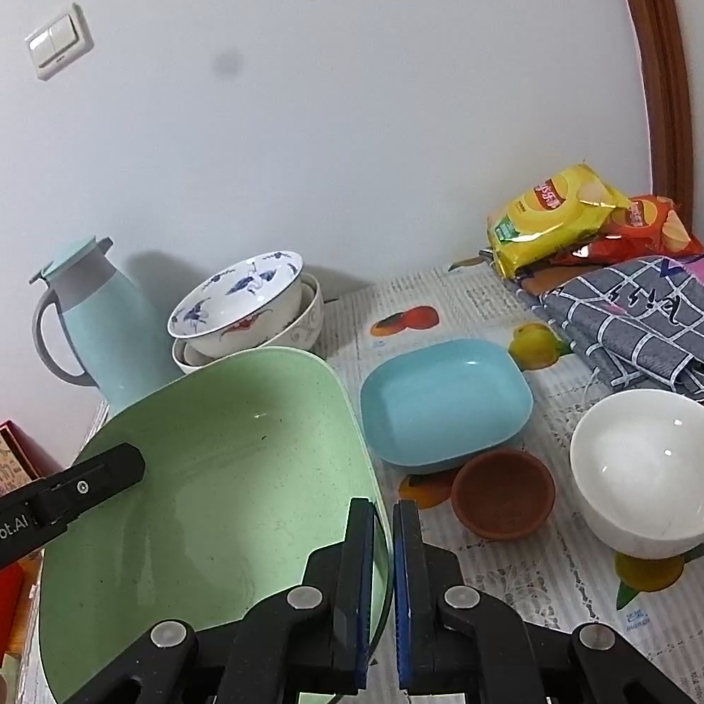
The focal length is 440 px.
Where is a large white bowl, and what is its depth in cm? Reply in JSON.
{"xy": [654, 463], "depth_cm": 27.9}
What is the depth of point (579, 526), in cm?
27.7
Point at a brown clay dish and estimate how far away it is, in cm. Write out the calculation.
Location: (505, 492)
Endpoints: (451, 494), (555, 494)
Apparent size = 555 - 451 = 104 px
True size ≈ 7.1 cm
Distance = focal length · true size / apparent size = 440 · 7.1 / 104 = 30.0 cm
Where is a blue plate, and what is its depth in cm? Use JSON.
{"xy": [438, 405], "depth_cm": 39.4}
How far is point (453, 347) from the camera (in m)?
0.41
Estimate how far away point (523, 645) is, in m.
0.06
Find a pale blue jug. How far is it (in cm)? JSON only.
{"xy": [116, 335], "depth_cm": 45.4}
